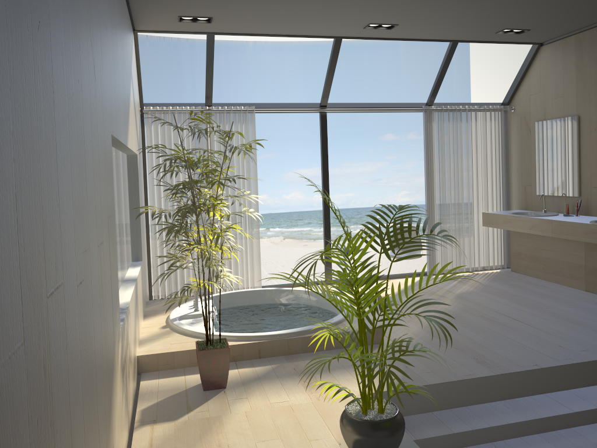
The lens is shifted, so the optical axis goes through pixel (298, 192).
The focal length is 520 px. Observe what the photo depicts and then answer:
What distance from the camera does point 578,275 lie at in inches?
215

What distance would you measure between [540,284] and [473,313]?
4.96 ft

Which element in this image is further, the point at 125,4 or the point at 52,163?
the point at 125,4

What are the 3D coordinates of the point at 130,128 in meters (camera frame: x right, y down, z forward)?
(-1.26, -0.49, 3.88)

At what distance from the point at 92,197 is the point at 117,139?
1.16 metres

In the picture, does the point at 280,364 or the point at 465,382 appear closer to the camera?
the point at 465,382

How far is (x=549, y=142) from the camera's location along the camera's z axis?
595 cm

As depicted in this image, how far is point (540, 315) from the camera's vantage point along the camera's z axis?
4572mm

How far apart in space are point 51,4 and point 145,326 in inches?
134

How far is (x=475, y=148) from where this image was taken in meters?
6.47

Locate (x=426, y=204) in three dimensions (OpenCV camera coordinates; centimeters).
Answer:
(156, 14, 630)

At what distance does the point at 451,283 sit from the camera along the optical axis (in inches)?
235

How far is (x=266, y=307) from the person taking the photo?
5.14m

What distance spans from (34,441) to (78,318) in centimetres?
53

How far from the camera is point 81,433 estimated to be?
55.7 inches

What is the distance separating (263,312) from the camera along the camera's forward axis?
4920 millimetres

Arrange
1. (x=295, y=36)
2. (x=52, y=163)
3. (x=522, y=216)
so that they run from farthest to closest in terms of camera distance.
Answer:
(x=522, y=216) → (x=295, y=36) → (x=52, y=163)

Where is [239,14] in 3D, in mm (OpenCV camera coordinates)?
(-522, -1575, 4551)

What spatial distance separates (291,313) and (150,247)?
174cm

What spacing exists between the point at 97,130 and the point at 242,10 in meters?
2.77

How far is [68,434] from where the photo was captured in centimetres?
125

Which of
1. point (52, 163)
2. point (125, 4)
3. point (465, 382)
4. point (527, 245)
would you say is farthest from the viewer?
point (527, 245)

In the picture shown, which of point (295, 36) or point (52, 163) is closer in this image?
point (52, 163)
